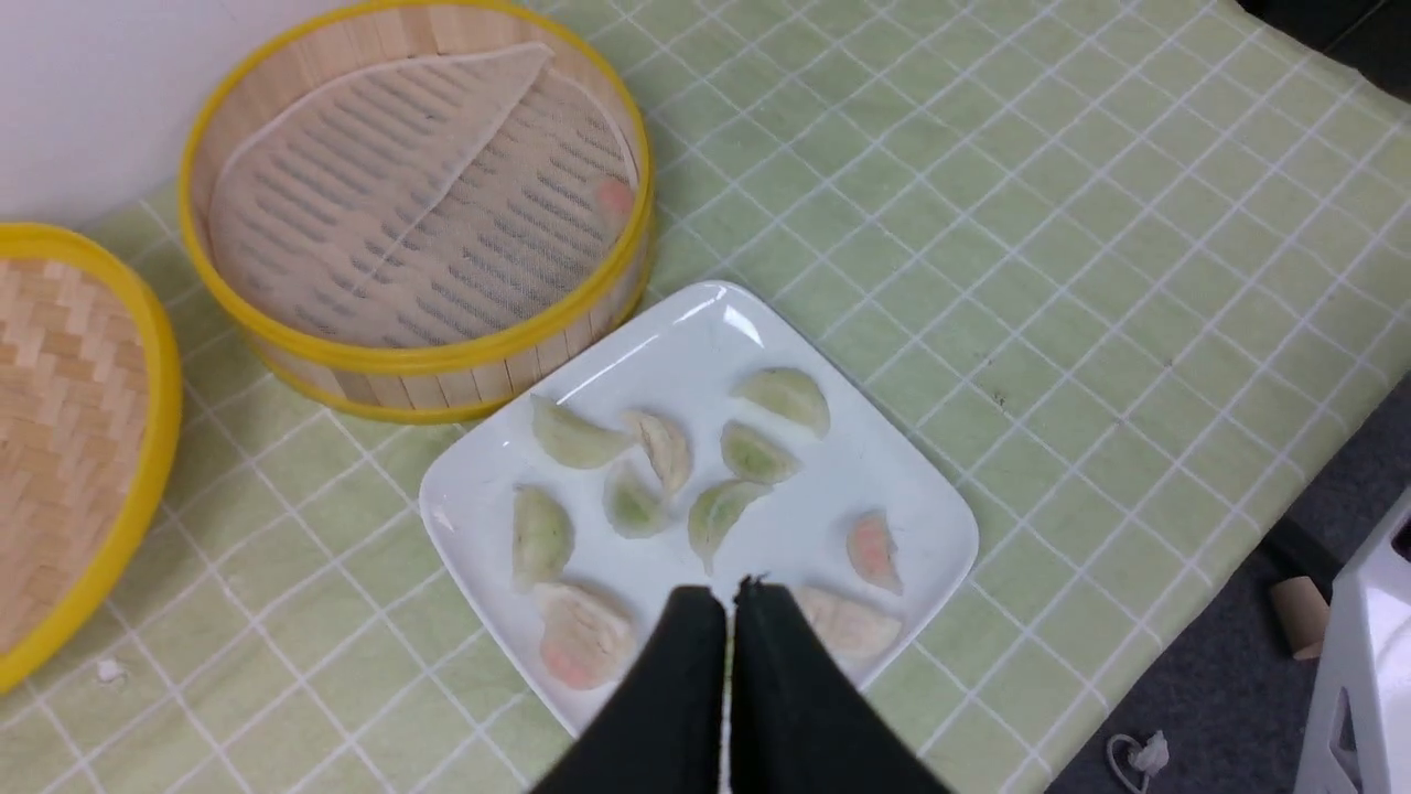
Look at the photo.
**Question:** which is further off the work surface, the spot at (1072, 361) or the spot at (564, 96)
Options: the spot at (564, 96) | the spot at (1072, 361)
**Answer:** the spot at (564, 96)

